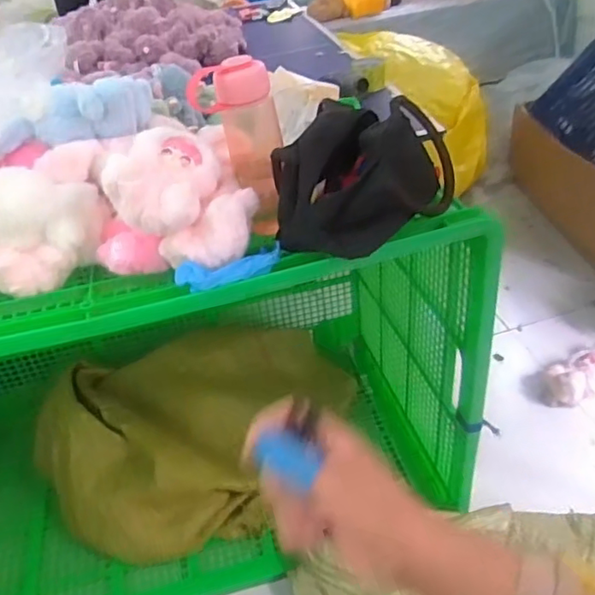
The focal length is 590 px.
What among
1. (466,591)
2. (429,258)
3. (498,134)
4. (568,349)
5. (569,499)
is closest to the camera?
(466,591)

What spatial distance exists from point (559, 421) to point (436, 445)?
0.371 metres

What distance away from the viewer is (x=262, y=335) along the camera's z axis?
1.279 meters

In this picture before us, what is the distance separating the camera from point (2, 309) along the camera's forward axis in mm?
734

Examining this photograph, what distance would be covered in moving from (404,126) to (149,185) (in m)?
0.319

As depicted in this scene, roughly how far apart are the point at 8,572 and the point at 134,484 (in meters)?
0.294

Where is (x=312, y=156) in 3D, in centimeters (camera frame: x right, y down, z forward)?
(1.8, -16.7, 70.1)

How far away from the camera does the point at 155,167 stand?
2.300 ft

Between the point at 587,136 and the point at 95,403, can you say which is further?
the point at 587,136

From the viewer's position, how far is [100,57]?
1.729m

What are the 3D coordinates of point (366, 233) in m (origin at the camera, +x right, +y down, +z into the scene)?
(0.082, -0.076, 0.705)

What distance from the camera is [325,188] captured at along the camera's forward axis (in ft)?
2.413

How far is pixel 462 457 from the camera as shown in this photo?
1.043 m

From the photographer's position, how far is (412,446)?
1.277m

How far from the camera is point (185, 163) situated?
28.47 inches

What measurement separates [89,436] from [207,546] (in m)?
0.306

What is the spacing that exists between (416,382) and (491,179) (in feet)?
4.423

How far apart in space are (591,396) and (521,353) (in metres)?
0.227

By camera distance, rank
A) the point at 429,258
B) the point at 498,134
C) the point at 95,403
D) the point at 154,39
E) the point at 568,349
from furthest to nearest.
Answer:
the point at 498,134 → the point at 154,39 → the point at 568,349 → the point at 95,403 → the point at 429,258

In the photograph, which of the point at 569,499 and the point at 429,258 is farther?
the point at 569,499

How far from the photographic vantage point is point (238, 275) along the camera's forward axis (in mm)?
707

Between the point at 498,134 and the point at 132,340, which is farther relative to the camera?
the point at 498,134

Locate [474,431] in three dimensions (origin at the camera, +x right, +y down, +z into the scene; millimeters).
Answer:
(286, 216, 952)
